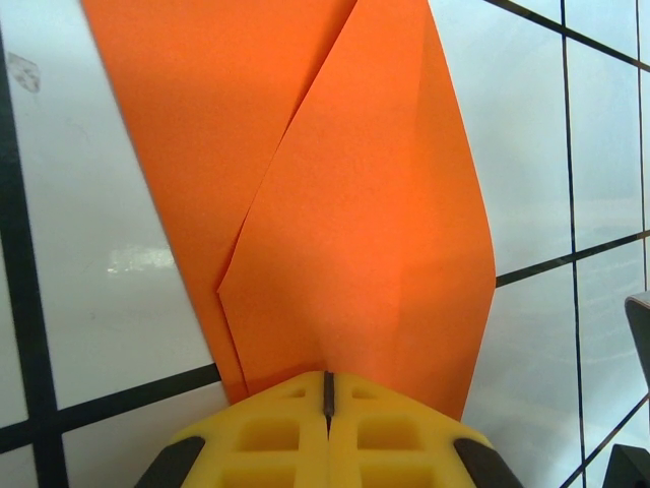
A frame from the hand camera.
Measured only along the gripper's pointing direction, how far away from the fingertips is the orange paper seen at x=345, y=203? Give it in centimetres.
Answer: Close to 2.6 centimetres.
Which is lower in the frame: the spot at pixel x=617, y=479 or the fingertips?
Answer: In the frame, the spot at pixel x=617, y=479 appears lower than the fingertips.
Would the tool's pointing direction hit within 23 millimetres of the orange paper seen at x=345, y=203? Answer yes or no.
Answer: no
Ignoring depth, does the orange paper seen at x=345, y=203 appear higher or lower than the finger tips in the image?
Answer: The orange paper seen at x=345, y=203 is higher in the image.
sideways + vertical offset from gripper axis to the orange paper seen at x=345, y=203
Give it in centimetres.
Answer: The gripper should go 0.4 centimetres to the right and 3.7 centimetres up.
